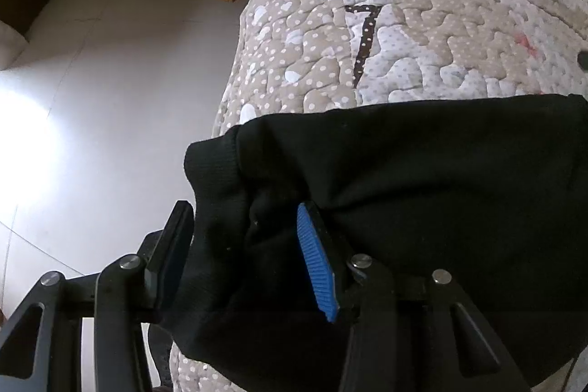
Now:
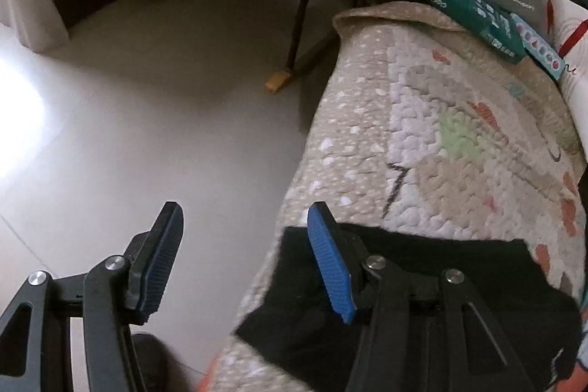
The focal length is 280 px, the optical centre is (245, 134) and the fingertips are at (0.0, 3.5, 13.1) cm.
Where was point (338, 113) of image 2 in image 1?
out of view
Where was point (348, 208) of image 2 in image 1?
[297, 85]
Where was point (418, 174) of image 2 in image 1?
[400, 10]
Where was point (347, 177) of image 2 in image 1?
[289, 43]
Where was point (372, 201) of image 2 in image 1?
[332, 64]
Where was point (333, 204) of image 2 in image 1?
[275, 86]
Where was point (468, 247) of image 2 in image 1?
[514, 107]
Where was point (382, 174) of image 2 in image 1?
[340, 23]
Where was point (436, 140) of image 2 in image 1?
out of view
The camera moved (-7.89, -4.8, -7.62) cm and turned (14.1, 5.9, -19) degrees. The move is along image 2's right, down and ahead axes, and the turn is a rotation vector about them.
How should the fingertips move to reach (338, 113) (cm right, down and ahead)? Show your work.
Match in image 1: out of view, so can't triangulate
Estimated depth ≈ 33.0 cm
Right of the camera ≈ 11.3 cm
Down from the camera ≈ -2.6 cm
Offset = (right, down, depth) - fingertips = (11.3, -2.6, 33.0) - (0.0, 3.5, 13.1) = (11.3, -6.1, 19.9) cm
If I closed now, would that point be between the fingertips? no
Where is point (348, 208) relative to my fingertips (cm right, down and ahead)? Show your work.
Match in image 1: (297, 85)
Lens distortion: too large to triangulate
Estimated depth ≈ 23.4 cm
Right of the camera ≈ 9.3 cm
Down from the camera ≈ 6.7 cm
Offset = (right, down, depth) - fingertips = (9.3, 6.7, 23.4) - (0.0, 3.5, 13.1) = (9.3, 3.2, 10.3) cm
If I closed now, would that point be between the fingertips? no
